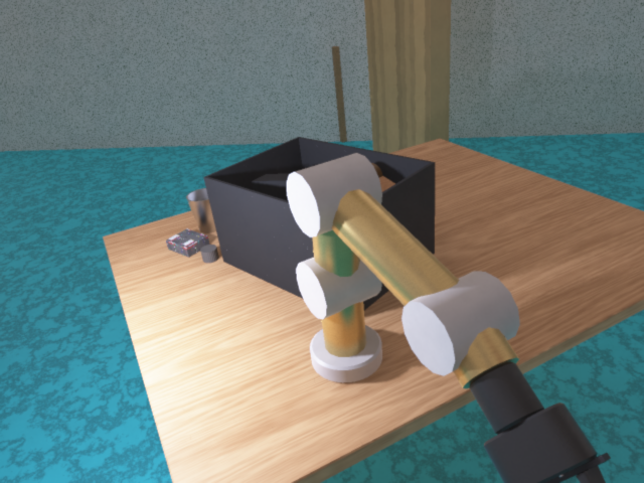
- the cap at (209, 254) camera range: 1212 mm
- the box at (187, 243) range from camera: 1265 mm
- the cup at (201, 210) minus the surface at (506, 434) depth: 785 mm
